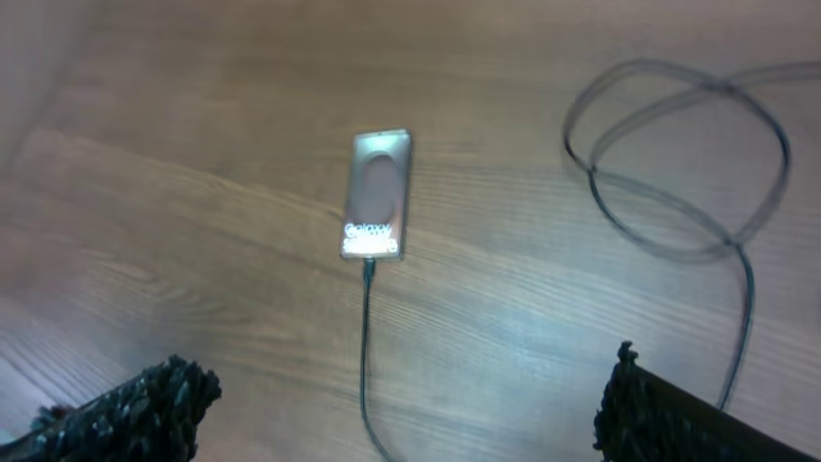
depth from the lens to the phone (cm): 50.2
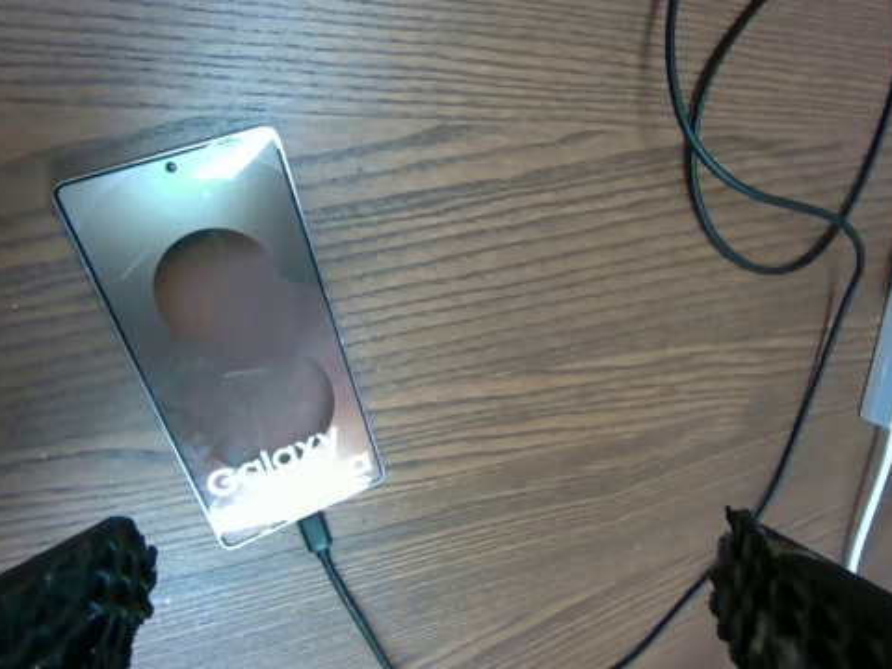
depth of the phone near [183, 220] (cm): 21.6
